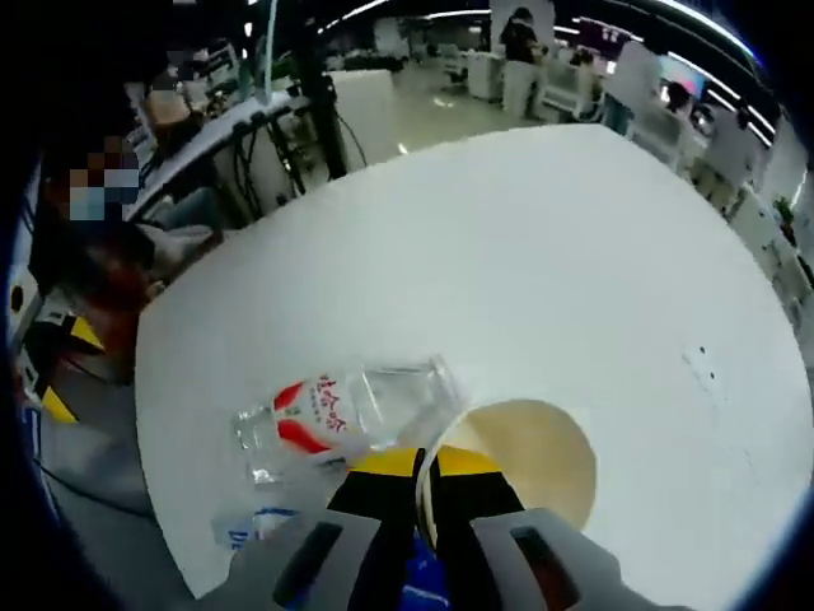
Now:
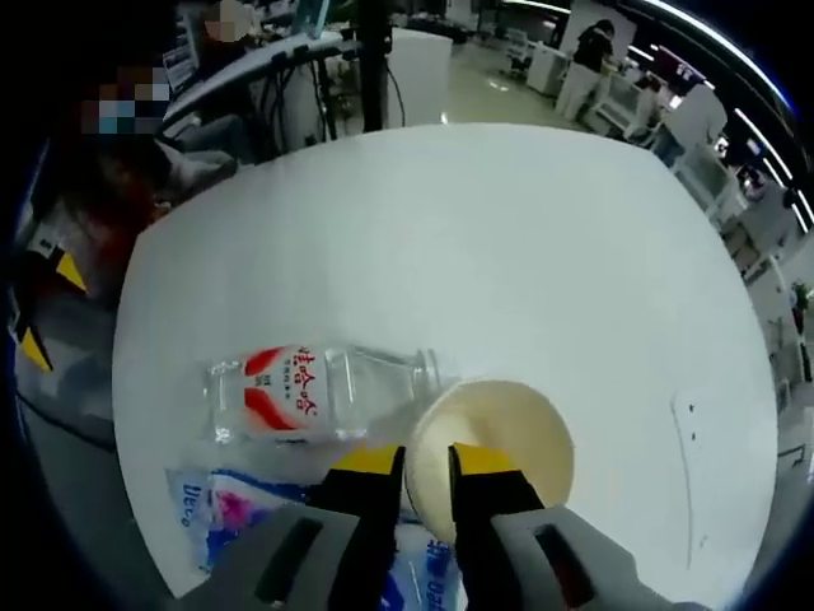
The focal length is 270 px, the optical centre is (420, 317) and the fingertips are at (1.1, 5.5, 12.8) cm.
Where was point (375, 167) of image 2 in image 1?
[352, 208]
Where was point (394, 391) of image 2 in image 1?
[413, 398]
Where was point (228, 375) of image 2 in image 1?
[257, 417]
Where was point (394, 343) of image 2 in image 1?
[404, 356]
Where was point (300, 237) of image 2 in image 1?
[298, 284]
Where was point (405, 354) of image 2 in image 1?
[416, 363]
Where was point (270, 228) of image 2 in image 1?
[267, 282]
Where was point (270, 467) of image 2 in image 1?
[312, 496]
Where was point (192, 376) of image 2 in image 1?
[221, 426]
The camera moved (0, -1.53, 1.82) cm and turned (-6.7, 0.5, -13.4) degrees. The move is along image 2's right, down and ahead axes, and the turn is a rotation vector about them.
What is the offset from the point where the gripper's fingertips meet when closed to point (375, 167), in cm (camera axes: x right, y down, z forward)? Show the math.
Match in image 1: (352, 208)
Lens distortion: too large to triangulate
Estimated depth ≈ 26.6 cm
Right of the camera ≈ -5.0 cm
Down from the camera ≈ -16.8 cm
From the fingertips = (right, down, depth) - fingertips = (-5.0, -16.8, 26.6) - (1.1, 5.5, 12.8) = (-6.1, -22.3, 13.8) cm
Is that point where the fingertips would close? no
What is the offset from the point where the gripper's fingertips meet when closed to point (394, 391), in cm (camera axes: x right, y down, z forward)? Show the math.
Match in image 1: (413, 398)
Lens distortion: small
Corrected for the turn = (413, 398) rotated by (6.7, -0.5, 13.4) degrees = (396, 361)
Parallax in y = 361 - 391 = -30 px
Pixels from centre = 361 - 317 = 44 px
Depth = (focal length · move down - pixels from centre · move ahead) / parallax = (270 · (-1.53) - 44 · 1.82) / (-30) = (-413.1 - 80.08) / (-30) = -493.18 / (-30) = 16.4 cm
Right of the camera = (x - centre x) · depth / focal length = (394 - 420) · 16.4 / 270 = -1.6 cm
Down from the camera = (y - centre y) · depth / focal length = (391 - 317) · 16.4 / 270 = 4.5 cm
From the fingertips = (right, down, depth) - fingertips = (-1.6, 4.5, 16.4) - (1.1, 5.5, 12.8) = (-2.7, -1.0, 3.6) cm
Is that point where the fingertips would close? no
